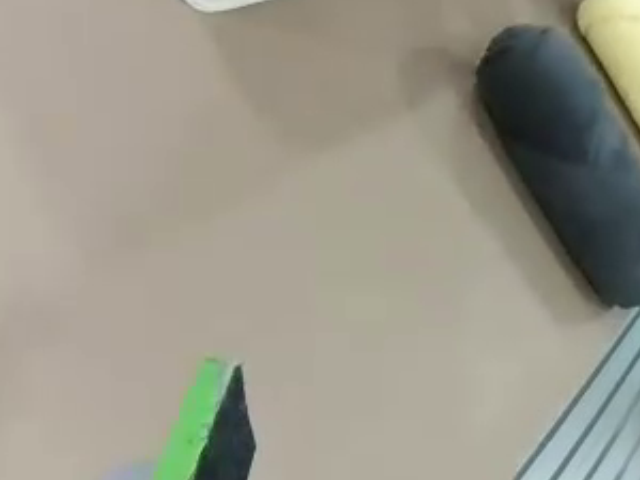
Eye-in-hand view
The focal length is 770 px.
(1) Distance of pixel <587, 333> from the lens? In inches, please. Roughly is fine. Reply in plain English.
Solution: It's about 20 in away.
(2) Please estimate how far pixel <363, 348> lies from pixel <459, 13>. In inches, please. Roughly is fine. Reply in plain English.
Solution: 11 in
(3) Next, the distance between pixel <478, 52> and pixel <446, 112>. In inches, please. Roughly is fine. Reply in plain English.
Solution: Just about 3 in.
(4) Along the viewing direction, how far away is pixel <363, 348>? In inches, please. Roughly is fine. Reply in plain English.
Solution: Maybe 16 in.
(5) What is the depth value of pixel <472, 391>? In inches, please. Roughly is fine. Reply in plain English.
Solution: Pixel <472, 391> sits about 17 in away.
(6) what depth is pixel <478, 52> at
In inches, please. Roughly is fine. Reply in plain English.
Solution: I'd say 21 in.
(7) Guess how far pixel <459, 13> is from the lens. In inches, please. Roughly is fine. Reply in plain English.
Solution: It's 22 in away.
